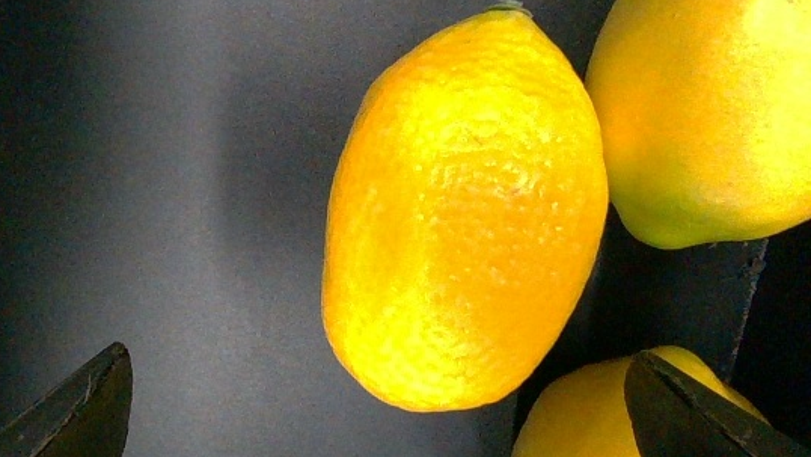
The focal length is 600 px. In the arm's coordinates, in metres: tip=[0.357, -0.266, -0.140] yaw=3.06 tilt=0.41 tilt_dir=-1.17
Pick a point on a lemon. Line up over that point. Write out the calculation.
Lemon: pixel (466, 213)
Going straight down, the gripper lands at: (382, 349)
Error right in the image ~ 0.013 m
Error up in the image ~ 0.026 m
Image right, in the arm's axes = (cos(yaw), sin(yaw)) = (cos(3.06), sin(3.06)) = (-0.997, 0.082)
Image up, in the arm's axes = (-sin(yaw), cos(yaw)) = (-0.082, -0.997)
Move = error right * image right + error up * image up = 0.013 * (-0.997, 0.082) + 0.026 * (-0.082, -0.997) = (-0.015, -0.025) m
Target = tip + move = (0.357, -0.266) + (-0.015, -0.025) = (0.342, -0.291) m
Length of the move = sqrt((-0.015)**2 + (-0.025)**2) = 0.029 m
Lined up before moving (within 0.02 m)? 0.029 >= 0.02, so no
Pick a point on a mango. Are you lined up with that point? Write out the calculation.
Mango: pixel (706, 62)
Going straight down, the gripper lands at: (382, 349)
Error right in the image ~ 0.052 m
Error up in the image ~ 0.052 m
Image right, in the arm's axes = (cos(yaw), sin(yaw)) = (cos(3.06), sin(3.06)) = (-0.997, 0.082)
Image up, in the arm's axes = (-sin(yaw), cos(yaw)) = (-0.082, -0.997)
Move = error right * image right + error up * image up = 0.052 * (-0.997, 0.082) + 0.052 * (-0.082, -0.997) = (-0.056, -0.048) m
Target = tip + move = (0.357, -0.266) + (-0.056, -0.048) = (0.301, -0.314) m
Length of the move = sqrt((-0.056)**2 + (-0.048)**2) = 0.074 m
Lined up (within 0.02 m)? 0.074 >= 0.02, so no
